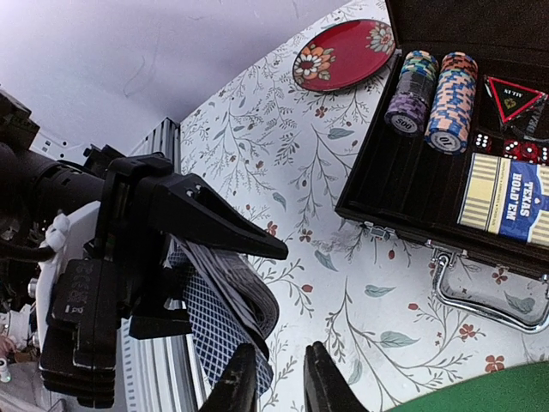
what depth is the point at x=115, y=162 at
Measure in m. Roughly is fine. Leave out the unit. 0.13
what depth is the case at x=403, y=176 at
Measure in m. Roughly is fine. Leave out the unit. 0.25
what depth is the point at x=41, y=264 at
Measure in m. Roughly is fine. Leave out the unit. 0.08
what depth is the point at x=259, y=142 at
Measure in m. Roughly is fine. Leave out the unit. 0.40
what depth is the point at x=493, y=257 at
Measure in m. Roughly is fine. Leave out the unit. 0.16
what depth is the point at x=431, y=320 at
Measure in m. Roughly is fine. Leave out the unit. 0.19
